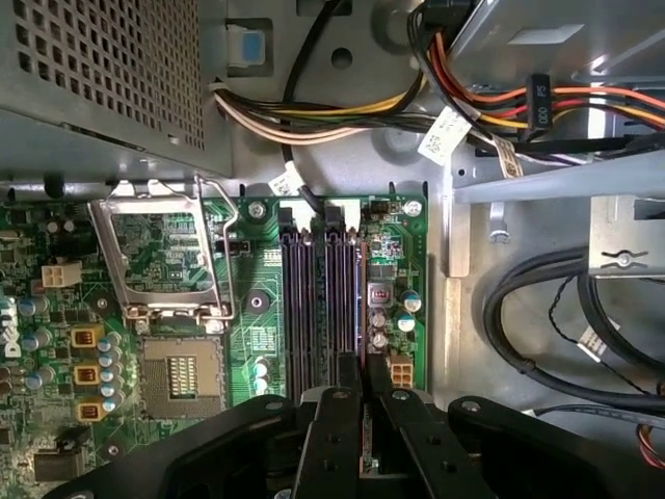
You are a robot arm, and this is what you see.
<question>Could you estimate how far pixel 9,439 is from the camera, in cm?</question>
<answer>Somewhere near 20.4 centimetres.</answer>
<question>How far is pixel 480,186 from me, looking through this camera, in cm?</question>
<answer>Maybe 15.2 centimetres.</answer>
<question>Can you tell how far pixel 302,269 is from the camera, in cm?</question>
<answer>It's roughly 18.8 centimetres from the lens.</answer>
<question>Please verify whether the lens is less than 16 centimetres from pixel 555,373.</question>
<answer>no</answer>
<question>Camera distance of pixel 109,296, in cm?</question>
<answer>19.6 centimetres or so.</answer>
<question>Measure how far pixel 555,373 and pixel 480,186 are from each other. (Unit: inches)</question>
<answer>My estimate is 4.8 inches.</answer>
